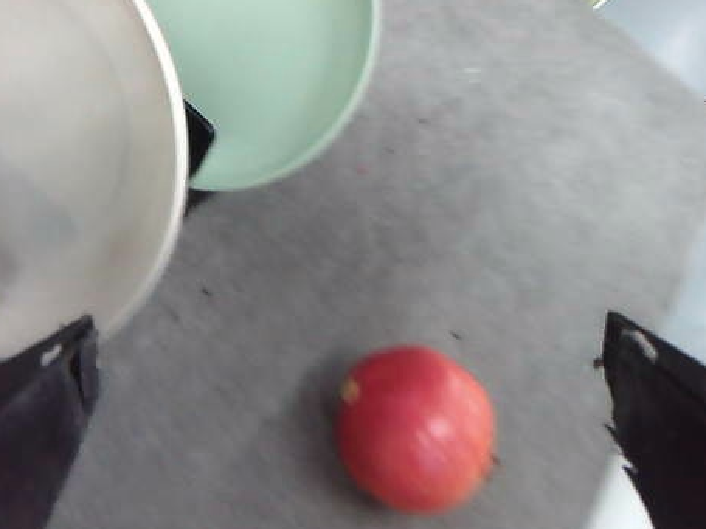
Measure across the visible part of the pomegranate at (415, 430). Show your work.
Physical size ≈ 8.3 cm
Opposite edges: (334, 430), (494, 430)
Size in the image = 494 − 334 = 160 px
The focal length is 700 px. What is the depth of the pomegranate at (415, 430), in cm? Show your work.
Distance = focal length × physical size / size in the image = 700 × 8.3 / 160 = 36.3 cm
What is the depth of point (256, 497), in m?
0.359
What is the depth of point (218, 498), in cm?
35.0
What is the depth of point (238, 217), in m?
0.460
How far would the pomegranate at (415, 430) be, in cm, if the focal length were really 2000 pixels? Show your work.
Distance = focal length × physical size / size in the image = 2000 × 8.3 / 160 = 103.8 cm
